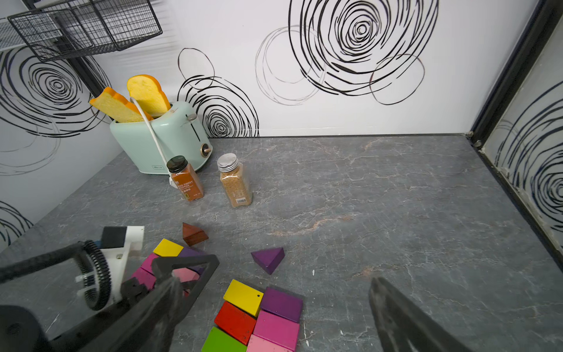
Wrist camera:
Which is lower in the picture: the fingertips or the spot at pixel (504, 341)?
the spot at pixel (504, 341)
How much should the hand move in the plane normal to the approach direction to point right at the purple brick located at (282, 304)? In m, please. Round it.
0.01 meters to the right and 0.20 meters down
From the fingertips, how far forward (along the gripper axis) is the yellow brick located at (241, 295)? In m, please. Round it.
0.14 meters
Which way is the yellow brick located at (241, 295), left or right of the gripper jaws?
left
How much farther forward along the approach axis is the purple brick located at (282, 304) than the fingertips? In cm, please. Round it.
12 centimeters
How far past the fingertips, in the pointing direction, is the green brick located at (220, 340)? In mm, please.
88 millimeters
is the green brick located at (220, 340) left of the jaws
yes
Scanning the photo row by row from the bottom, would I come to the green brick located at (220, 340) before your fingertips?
yes
